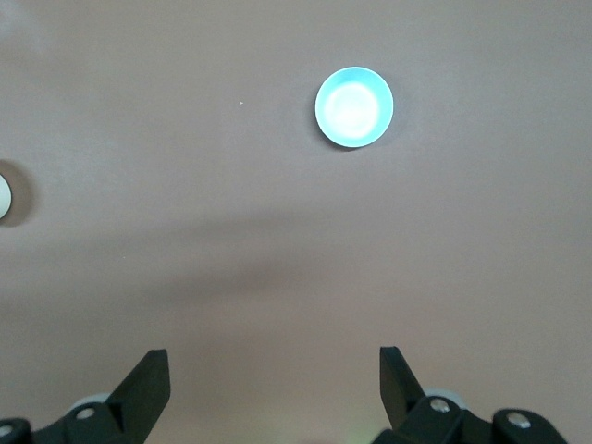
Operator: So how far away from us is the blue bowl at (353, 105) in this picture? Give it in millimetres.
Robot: 585
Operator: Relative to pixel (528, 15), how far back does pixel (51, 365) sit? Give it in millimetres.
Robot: 145
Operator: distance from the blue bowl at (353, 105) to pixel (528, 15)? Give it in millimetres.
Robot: 301
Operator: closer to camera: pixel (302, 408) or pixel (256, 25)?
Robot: pixel (256, 25)
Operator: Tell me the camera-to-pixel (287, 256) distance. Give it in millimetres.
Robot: 640
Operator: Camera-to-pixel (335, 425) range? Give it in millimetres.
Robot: 699
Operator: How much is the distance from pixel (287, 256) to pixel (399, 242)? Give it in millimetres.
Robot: 199
